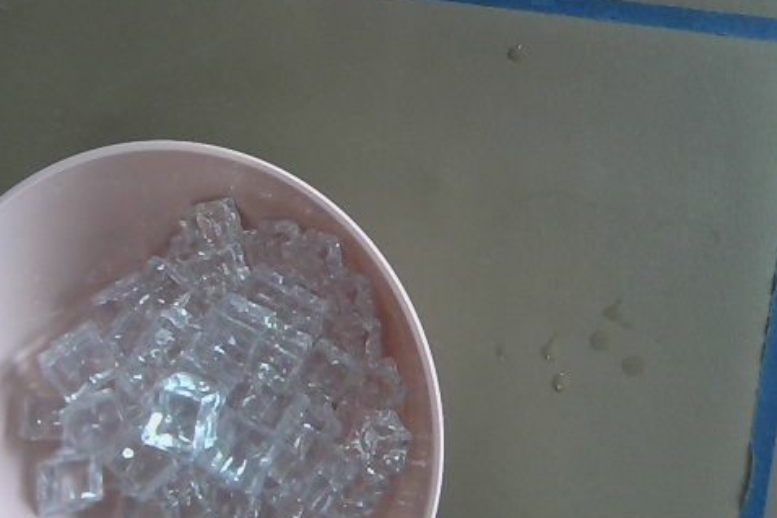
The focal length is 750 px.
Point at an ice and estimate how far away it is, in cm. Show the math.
Location: (70, 474)
Endpoints: (36, 483), (101, 483)
Apparent size = 101 - 36 = 65 px
Real size ≈ 2.7 cm
Distance from the camera = focal length * real size / apparent size = 750 * 2.7 / 65 = 31.2 cm
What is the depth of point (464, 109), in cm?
34.9
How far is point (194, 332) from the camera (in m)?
0.314
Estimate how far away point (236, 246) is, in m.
0.322
